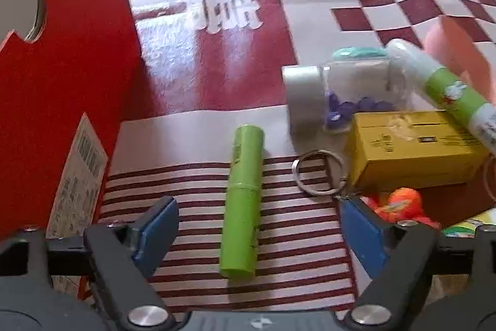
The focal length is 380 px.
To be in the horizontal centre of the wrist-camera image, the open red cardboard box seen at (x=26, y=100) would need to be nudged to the right.
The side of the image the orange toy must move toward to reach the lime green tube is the left.
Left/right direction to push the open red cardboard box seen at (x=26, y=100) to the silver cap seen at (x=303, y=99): right.
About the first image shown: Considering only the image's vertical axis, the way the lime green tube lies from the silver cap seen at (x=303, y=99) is down.
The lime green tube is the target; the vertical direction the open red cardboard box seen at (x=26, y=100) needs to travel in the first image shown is down.
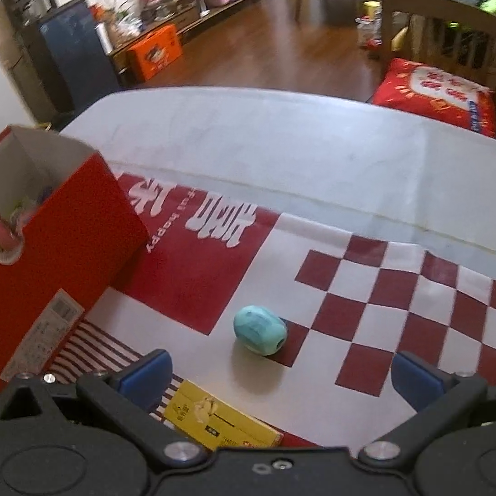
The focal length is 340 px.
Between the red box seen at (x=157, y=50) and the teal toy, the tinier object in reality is the teal toy.
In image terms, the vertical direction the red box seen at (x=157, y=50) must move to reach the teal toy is down.
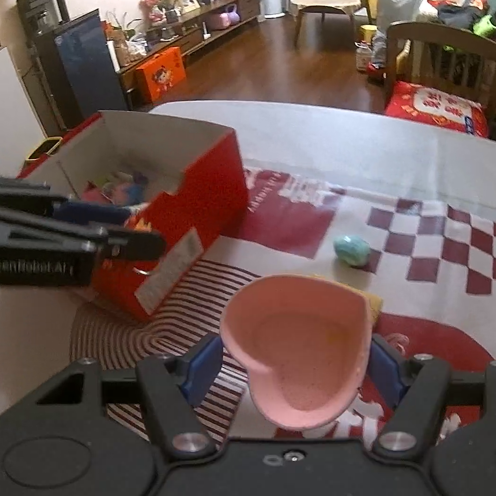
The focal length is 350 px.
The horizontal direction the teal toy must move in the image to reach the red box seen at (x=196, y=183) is left.
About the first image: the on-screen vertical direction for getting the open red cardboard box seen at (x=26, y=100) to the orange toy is down
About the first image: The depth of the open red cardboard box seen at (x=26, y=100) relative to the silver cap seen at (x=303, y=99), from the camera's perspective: closer.
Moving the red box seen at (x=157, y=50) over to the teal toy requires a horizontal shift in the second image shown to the right.
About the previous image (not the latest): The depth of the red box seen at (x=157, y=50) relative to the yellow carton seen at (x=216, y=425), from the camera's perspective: farther.
